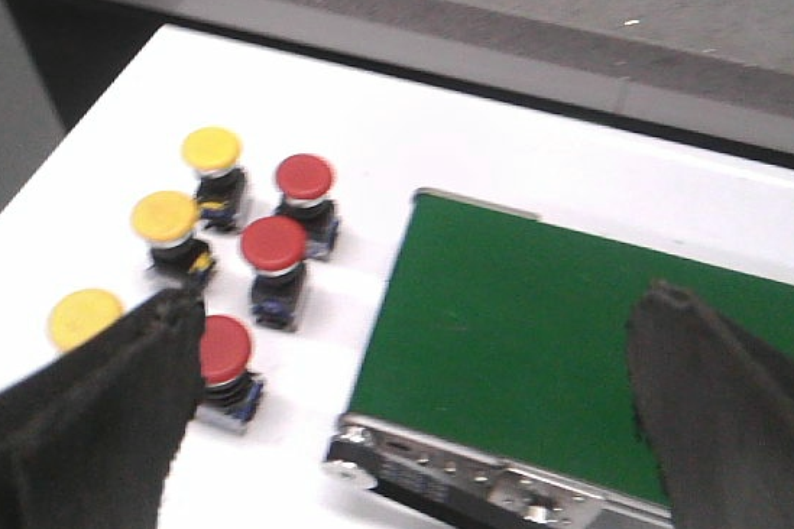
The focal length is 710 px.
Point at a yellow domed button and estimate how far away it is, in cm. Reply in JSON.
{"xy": [84, 311], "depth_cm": 37.2}
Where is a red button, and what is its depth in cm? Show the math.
Position in the image: (226, 338)
Endpoints: (225, 315), (225, 382)
Span in the image = 382 − 315 = 67 px
Actual span ≈ 3.5 cm
Depth = focal length × actual span / span in the image = 710 × 3.5 / 67 = 37.1 cm
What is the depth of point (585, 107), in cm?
60.6
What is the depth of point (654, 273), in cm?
41.8
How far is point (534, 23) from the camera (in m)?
0.549
